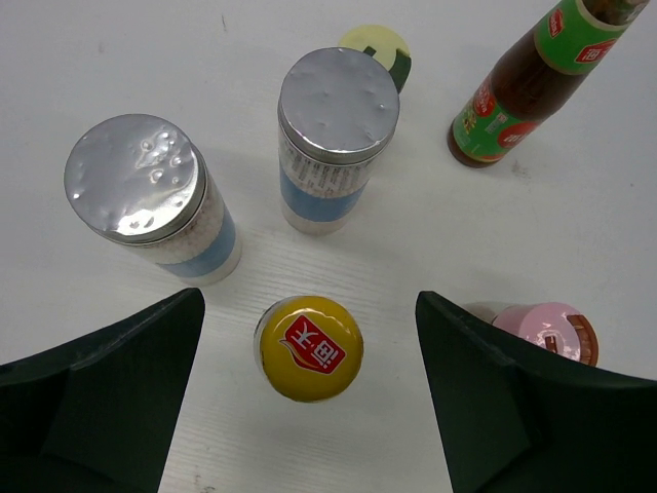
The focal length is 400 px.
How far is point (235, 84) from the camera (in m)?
0.346
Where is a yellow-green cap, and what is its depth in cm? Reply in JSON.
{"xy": [376, 47], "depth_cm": 24.3}
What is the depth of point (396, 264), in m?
0.324
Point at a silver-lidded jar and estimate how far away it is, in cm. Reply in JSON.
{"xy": [133, 180], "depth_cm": 16.6}
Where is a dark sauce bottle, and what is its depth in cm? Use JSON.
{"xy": [513, 103], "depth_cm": 26.2}
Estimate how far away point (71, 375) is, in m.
0.073
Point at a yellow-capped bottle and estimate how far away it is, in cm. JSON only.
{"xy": [307, 346], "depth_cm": 12.0}
